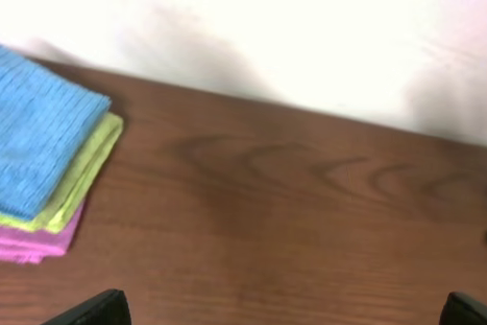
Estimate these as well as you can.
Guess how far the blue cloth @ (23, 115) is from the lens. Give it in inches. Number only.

12.3

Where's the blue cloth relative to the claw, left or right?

left

